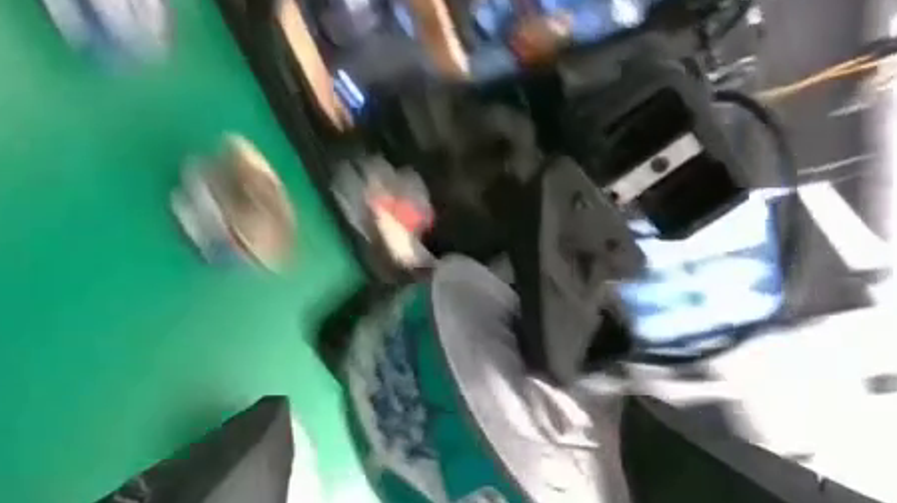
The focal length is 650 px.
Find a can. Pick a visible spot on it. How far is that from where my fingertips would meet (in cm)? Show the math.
Where the fingertips would meet: at (473, 429), depth ≈ 10.9 cm
Can: at (234, 210), depth ≈ 43.5 cm
Forward = object depth - fingertip depth = 43.5 - 10.9 = 32.6 cm
Right of the fingertips ≈ -12.8 cm
Down from the fingertips ≈ -9.1 cm
Straight-line distance = √(forward² + right² + down²) = √(32.6² + (-12.8)² + (-9.1)²) = 36.2 cm
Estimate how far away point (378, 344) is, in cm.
18.0
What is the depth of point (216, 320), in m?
0.456
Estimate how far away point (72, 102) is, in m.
0.379
